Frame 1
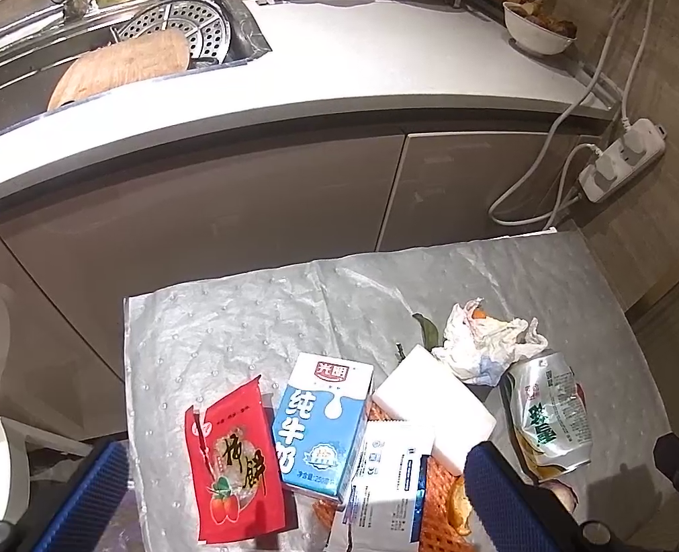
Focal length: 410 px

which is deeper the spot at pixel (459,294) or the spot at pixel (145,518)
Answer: The spot at pixel (459,294) is the more distant one.
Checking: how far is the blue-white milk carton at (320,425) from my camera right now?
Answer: That's 287 mm.
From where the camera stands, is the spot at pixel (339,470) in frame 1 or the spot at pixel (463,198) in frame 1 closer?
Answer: The spot at pixel (339,470) in frame 1 is closest.
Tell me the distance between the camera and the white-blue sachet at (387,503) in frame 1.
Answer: 269 mm, roughly.
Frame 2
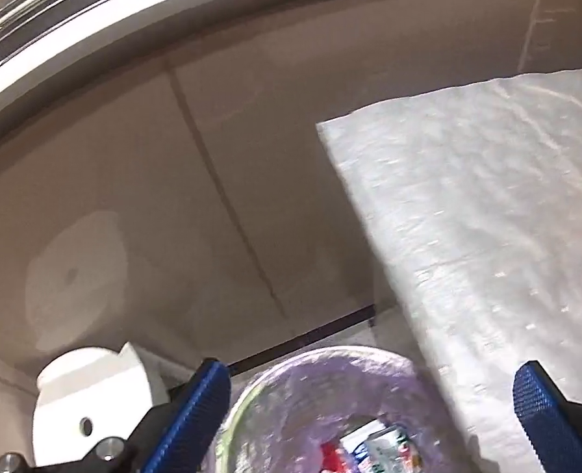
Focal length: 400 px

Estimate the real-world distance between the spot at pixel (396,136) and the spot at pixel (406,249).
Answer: About 123 mm apart.
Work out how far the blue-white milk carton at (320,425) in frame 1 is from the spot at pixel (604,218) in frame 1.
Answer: Close to 549 mm.
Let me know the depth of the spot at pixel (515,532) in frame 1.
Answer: Estimated at 75 mm.
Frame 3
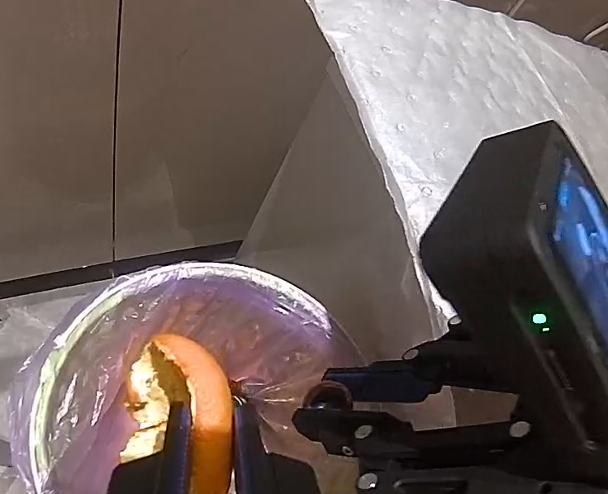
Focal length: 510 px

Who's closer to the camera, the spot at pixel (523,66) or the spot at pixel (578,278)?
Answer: It's the spot at pixel (578,278).
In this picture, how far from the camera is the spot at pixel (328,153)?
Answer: Looks like 422 mm.
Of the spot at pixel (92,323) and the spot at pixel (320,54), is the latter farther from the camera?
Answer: Yes
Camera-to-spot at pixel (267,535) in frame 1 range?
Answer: The camera is 274 mm from the spot at pixel (267,535) in frame 1.
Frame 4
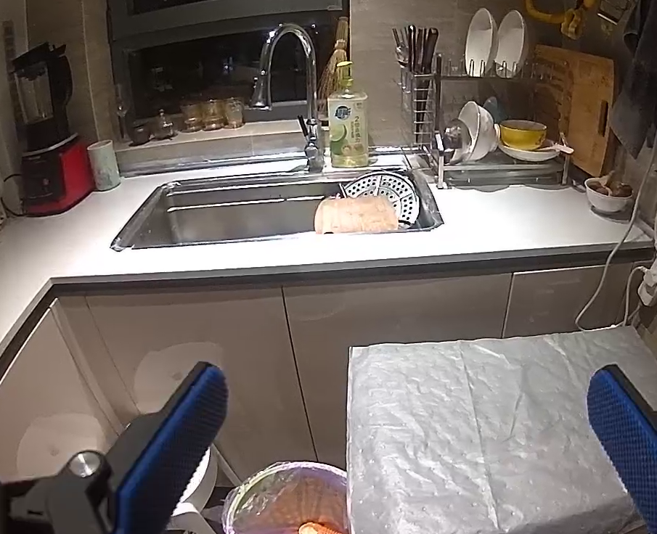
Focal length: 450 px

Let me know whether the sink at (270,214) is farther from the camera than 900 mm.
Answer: Yes
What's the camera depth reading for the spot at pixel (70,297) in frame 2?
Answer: It's 535 mm away.
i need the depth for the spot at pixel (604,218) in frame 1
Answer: Somewhere near 552 mm.
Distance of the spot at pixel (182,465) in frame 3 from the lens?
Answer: The camera is 90 mm from the spot at pixel (182,465) in frame 3.
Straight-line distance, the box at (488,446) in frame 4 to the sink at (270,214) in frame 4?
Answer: Estimated: 882 mm.
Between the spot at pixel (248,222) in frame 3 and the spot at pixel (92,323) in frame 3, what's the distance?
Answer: About 536 mm.
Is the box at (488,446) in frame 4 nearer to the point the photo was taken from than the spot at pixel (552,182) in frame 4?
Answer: Yes
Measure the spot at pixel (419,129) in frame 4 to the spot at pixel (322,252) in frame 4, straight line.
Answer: Looks like 446 mm.
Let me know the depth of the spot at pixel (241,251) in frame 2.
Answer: 603 mm or so.
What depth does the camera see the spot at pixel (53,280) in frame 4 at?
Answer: Close to 831 mm.
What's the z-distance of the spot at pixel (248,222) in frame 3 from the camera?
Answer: I'd estimate 863 mm.
